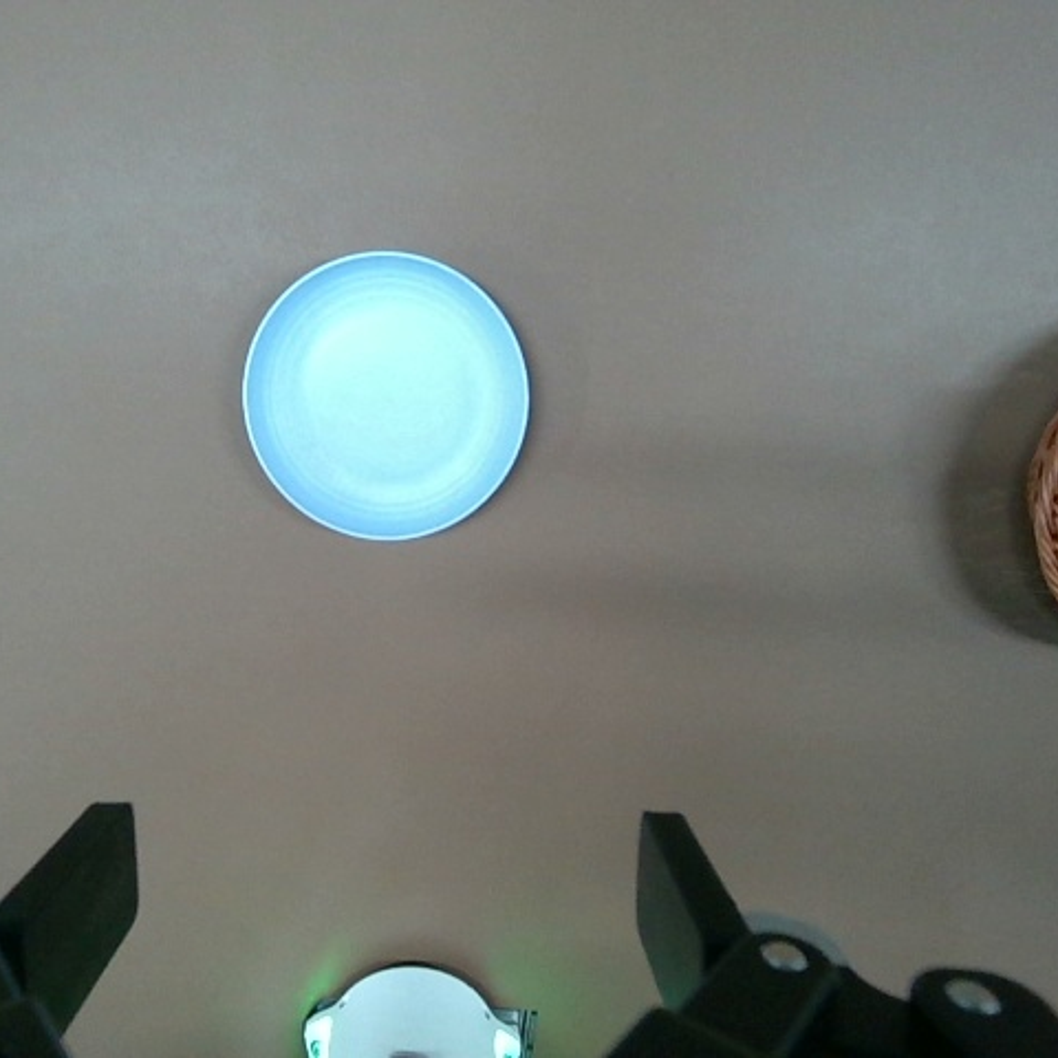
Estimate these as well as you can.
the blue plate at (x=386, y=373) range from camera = 610 millimetres
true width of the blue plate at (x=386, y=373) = 200 millimetres
